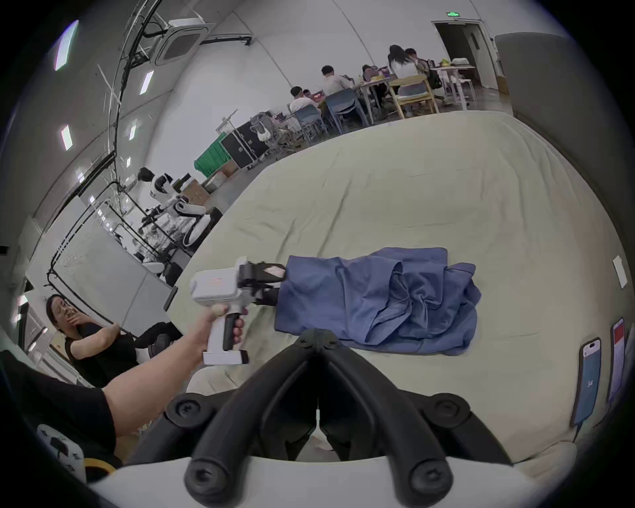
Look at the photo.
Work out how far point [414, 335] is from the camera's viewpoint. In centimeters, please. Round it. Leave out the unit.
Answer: 24
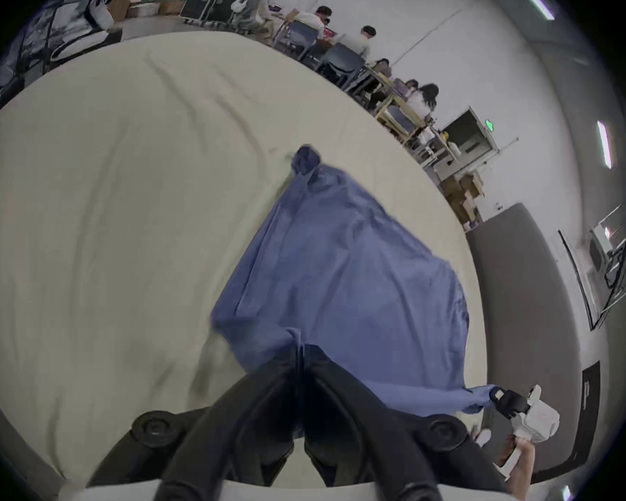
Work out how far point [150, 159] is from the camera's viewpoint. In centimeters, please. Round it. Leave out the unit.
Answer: 19
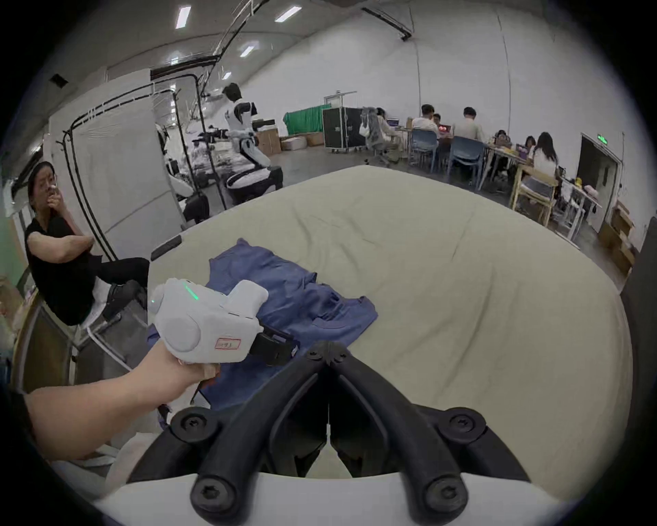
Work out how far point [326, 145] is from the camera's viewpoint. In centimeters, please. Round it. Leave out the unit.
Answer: 486
